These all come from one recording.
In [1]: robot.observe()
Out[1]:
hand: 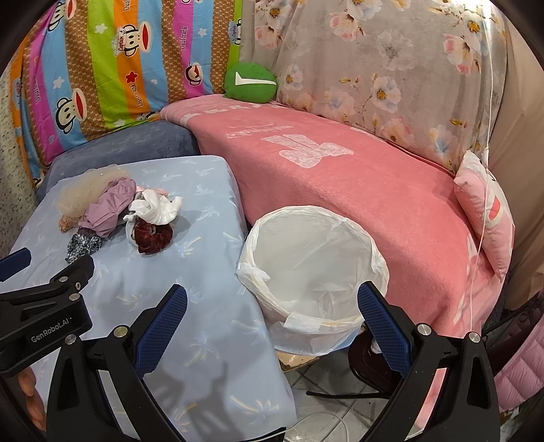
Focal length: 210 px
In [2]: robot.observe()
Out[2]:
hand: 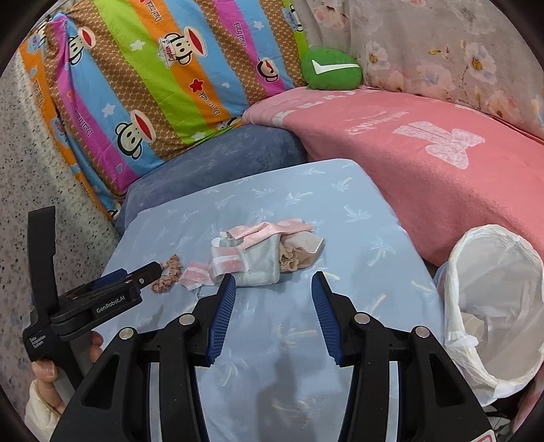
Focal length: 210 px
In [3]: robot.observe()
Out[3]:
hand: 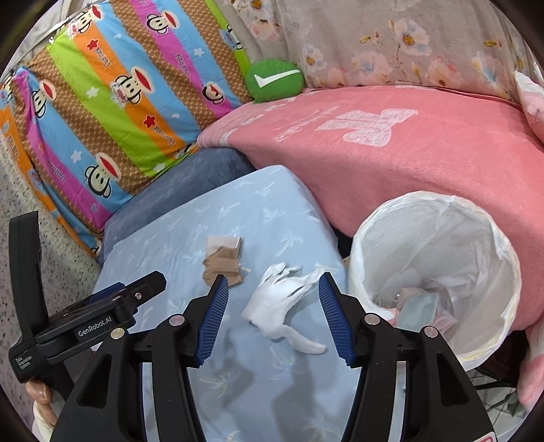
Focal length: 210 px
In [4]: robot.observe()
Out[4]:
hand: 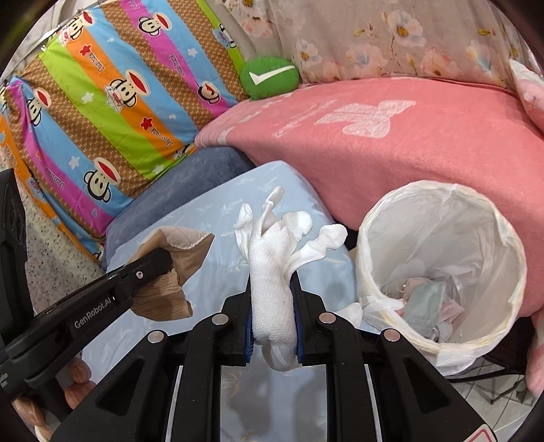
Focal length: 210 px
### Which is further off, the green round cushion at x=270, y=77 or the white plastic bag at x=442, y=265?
The green round cushion

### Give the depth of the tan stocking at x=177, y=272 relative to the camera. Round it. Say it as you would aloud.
Fifteen centimetres

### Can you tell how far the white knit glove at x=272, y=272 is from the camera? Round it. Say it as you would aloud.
Ten centimetres

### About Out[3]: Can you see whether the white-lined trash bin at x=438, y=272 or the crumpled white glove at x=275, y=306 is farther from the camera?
The white-lined trash bin

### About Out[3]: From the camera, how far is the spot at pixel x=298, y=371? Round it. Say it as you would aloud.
Eighteen centimetres

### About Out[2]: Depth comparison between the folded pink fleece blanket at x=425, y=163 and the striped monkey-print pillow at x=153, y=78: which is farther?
The striped monkey-print pillow

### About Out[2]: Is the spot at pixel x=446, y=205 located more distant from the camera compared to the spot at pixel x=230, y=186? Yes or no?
No

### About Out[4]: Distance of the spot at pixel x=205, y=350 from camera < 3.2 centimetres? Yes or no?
No

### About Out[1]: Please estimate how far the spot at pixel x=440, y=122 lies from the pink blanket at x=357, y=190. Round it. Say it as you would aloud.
Sixty-four centimetres

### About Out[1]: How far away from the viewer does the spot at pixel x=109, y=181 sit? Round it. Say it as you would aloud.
Thirty-three centimetres

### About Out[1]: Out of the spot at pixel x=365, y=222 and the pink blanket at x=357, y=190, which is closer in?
The spot at pixel x=365, y=222

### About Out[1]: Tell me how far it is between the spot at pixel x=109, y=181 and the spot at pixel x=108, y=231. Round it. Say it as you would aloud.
Twelve centimetres

